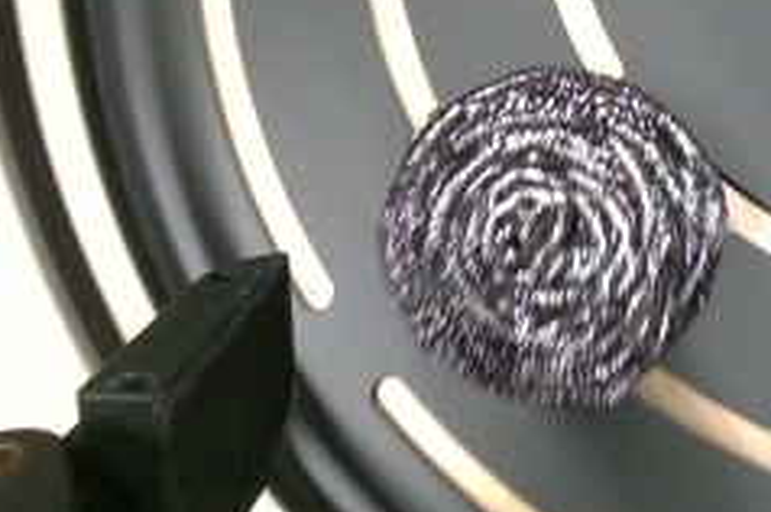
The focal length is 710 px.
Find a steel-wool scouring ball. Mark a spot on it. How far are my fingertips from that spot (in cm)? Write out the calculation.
Where the fingertips would meet: at (530, 283), depth ≈ 11.2 cm
Steel-wool scouring ball: at (552, 234), depth ≈ 12.0 cm
Forward = object depth - fingertip depth = 12.0 - 11.2 = 0.8 cm
Right of the fingertips ≈ 0.4 cm
Down from the fingertips ≈ -0.8 cm
Straight-line distance = √(forward² + right² + down²) = √(0.8² + 0.4² + (-0.8)²) = 1.2 cm
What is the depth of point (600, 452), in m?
0.151
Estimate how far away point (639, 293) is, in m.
0.119
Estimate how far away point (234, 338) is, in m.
0.079
